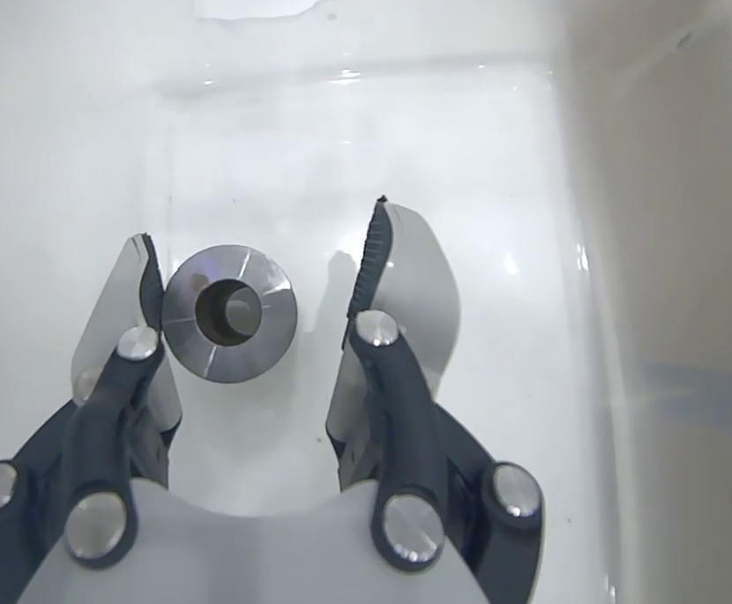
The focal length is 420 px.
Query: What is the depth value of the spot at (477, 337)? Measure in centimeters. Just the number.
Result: 17.5
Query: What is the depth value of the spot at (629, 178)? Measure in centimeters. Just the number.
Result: 16.2
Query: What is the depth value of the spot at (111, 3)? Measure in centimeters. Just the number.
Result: 10.5
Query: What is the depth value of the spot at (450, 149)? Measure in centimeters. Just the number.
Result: 17.2
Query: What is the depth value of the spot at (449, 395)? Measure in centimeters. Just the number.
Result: 17.4
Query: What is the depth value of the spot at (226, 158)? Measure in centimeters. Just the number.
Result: 16.0
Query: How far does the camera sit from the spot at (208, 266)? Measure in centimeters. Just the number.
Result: 10.4
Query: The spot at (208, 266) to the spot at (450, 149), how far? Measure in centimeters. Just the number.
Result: 11.4
